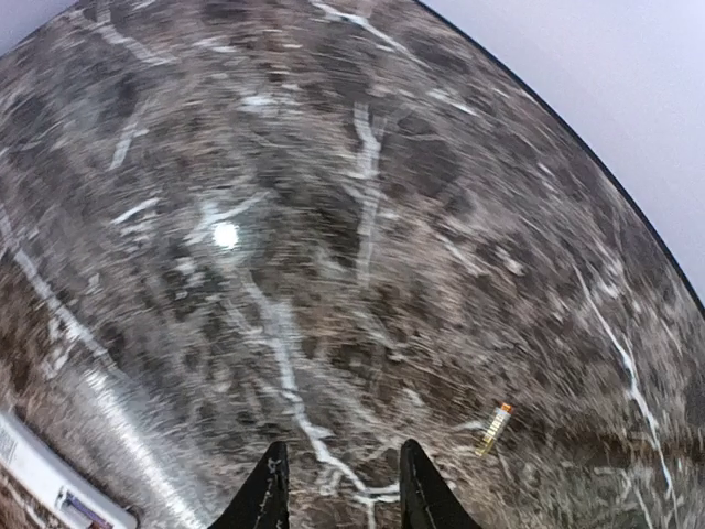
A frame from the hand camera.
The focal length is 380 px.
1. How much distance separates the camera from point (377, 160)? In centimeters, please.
About 30.3 centimeters.
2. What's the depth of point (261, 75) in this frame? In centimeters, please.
About 32.6 centimeters.
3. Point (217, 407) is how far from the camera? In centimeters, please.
About 24.0 centimeters.
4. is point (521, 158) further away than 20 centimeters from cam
Yes.
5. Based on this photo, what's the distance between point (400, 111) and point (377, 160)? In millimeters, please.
About 60 millimeters.
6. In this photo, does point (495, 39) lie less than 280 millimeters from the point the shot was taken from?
No.
